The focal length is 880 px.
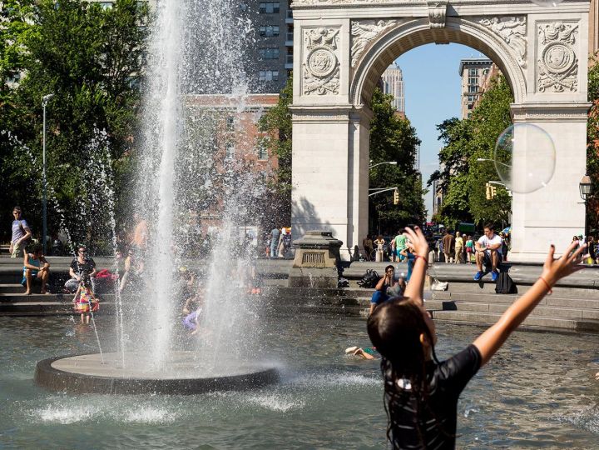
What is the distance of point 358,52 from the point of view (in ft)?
94.4

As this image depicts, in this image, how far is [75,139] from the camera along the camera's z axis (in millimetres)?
40156

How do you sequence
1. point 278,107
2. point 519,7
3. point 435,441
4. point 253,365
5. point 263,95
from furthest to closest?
point 263,95 → point 278,107 → point 519,7 → point 253,365 → point 435,441

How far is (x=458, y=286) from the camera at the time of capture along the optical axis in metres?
19.9

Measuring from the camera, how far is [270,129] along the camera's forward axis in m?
50.8

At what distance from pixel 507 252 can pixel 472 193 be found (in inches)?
951

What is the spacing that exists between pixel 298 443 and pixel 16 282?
1424 cm

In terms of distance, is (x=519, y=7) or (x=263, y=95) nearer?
(x=519, y=7)

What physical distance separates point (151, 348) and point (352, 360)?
2.76 metres

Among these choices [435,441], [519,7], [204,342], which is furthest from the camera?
[519,7]

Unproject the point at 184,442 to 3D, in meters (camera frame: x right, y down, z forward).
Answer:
(-0.95, 1.79, 7.28)

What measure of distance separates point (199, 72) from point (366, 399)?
149 ft

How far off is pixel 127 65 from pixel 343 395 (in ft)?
114

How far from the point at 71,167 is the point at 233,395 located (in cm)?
3269

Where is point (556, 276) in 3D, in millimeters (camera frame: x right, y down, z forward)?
(925, 184, 3182)

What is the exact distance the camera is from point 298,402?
29.2ft

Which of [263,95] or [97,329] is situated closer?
[97,329]

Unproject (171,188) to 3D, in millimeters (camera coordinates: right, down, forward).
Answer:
(-1734, -491, 11984)

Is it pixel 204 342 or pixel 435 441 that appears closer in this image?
pixel 435 441

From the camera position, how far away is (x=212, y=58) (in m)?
51.6

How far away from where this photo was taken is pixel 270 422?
8023 mm

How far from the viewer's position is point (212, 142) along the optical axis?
136 feet

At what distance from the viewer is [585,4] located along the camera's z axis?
27375mm
